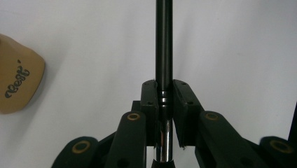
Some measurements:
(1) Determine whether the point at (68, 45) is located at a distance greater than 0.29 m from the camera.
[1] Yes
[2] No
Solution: 2
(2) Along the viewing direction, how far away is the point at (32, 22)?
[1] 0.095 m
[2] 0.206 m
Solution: 2
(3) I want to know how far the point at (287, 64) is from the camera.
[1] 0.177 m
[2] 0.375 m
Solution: 1
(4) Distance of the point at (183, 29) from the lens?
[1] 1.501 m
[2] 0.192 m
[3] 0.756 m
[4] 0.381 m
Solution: 2
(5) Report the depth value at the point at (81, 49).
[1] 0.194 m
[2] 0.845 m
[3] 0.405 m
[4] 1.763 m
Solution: 1
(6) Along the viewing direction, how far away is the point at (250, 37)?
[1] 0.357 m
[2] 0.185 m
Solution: 2
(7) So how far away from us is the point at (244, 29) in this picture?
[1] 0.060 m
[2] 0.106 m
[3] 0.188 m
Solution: 3
